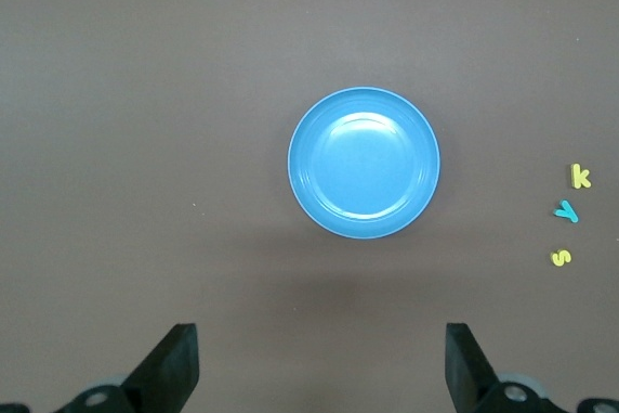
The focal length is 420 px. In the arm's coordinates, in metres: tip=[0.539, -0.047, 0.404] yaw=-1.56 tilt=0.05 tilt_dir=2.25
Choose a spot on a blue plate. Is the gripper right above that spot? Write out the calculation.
Blue plate: pixel (365, 164)
Spot straight below the gripper: (353, 184)
Offset right in the picture ≈ 0.016 m
Offset up in the picture ≈ 0.027 m
Picture right, in the arm's axes = (cos(yaw), sin(yaw)) = (cos(-1.56), sin(-1.56)) = (0.011, -1.000)
Picture up, in the arm's axes = (-sin(yaw), cos(yaw)) = (1.000, 0.011)
Move = offset right × picture right + offset up × picture up = 0.016 × (0.011, -1.000) + 0.027 × (1.000, 0.011) = (0.027, -0.016) m
New position = tip + move = (0.539, -0.047) + (0.027, -0.016) = (0.566, -0.063) m
Distance to move = √(0.027² + (-0.016)²) = 0.031 m
Lined up (within 0.02 m)? 0.031 ≥ 0.02, so no
